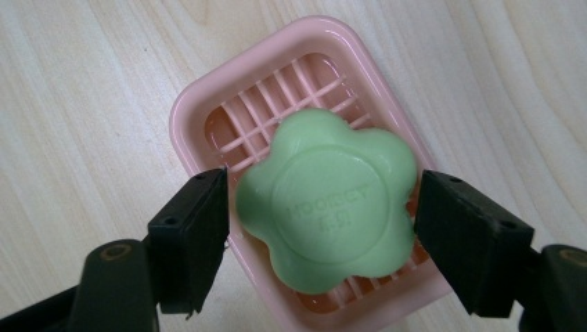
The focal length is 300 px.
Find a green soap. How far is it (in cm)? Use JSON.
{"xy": [328, 208], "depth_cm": 9.5}
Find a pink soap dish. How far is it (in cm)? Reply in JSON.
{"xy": [201, 104], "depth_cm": 11.5}
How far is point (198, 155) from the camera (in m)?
0.117
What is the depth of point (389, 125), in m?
0.112
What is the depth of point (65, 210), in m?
0.157
